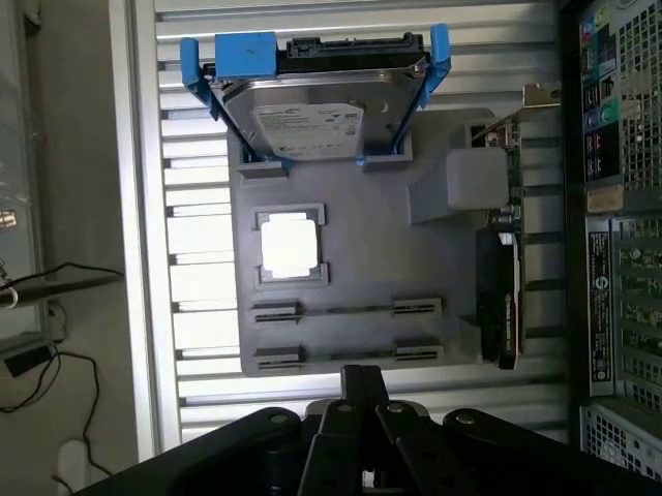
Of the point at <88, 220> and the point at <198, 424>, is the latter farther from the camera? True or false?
False
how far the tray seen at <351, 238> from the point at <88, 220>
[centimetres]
109.2 centimeters
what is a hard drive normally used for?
storing computer data
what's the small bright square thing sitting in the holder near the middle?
it looks like a computer processor.
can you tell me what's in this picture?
a black gripper is over a grey holder with computer parts in it, including a hard drive with blue brackets, on a slatted metal surface next to an open computer case.
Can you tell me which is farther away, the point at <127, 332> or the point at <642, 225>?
The point at <127, 332>
